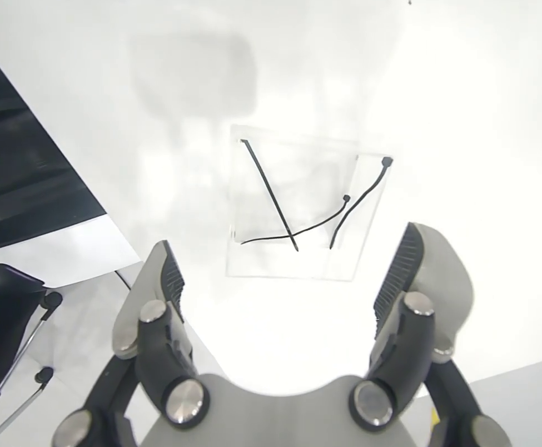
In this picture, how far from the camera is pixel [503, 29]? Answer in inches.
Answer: ~5.9 in.
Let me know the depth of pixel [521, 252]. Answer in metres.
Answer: ~0.232 m.
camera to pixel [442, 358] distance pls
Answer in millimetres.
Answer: ~70 mm.
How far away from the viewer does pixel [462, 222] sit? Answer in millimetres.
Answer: ~214 mm.
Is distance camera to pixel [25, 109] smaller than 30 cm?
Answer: Nope.
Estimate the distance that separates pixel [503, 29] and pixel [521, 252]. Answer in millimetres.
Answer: ~199 mm.
